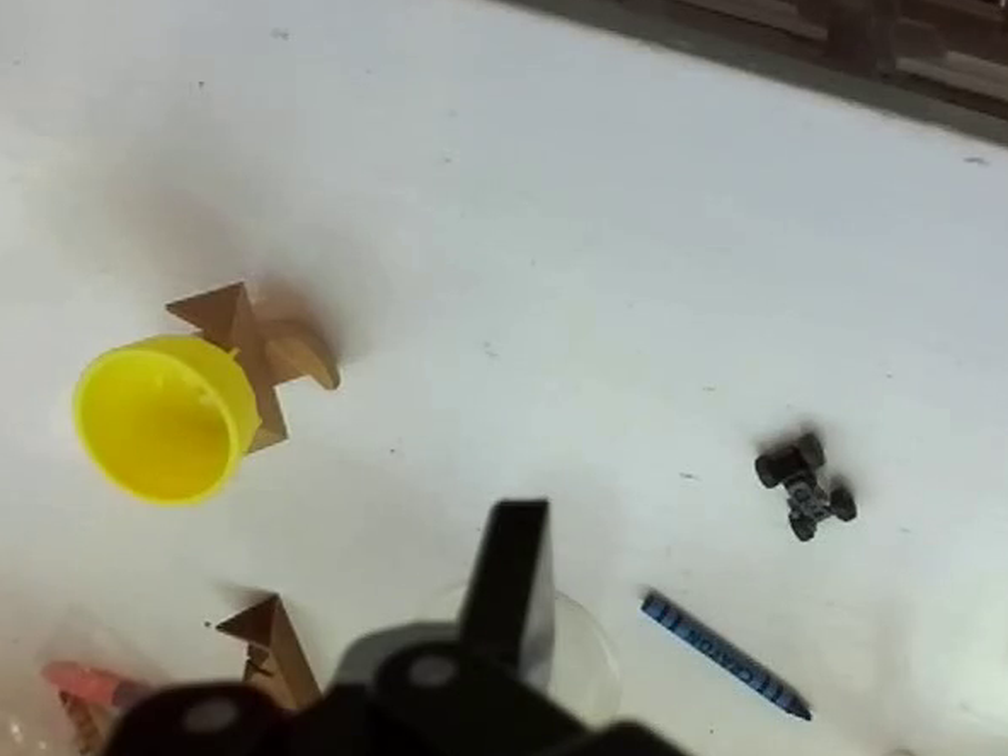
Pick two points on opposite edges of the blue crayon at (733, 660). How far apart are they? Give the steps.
True span ≈ 8.5 cm
Edges: (644, 598), (810, 714)
Span in pixels = √((810 - 644)² + (714 - 598)²) = 203 px
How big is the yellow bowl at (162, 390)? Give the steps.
True span ≈ 6.3 cm
Edges: (75, 419), (256, 419)
Span in pixels = 256 - 75 = 181 px
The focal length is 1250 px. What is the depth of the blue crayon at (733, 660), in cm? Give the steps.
Distance = focal length · true span / span in pixels = 1250 · 8.5 / 203 = 52.3 cm
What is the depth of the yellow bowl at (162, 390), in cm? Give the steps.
Distance = focal length · true span / span in pixels = 1250 · 6.3 / 181 = 43.5 cm
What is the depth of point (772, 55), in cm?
43.5
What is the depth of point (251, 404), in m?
0.435
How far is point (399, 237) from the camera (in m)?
0.470
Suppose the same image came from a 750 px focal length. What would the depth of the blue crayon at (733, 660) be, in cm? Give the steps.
Distance = focal length · true span / span in pixels = 750 · 8.5 / 203 = 31.4 cm
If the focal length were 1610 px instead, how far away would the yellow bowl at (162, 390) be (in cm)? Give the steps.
Distance = focal length · true span / span in pixels = 1610 · 6.3 / 181 = 56.0 cm
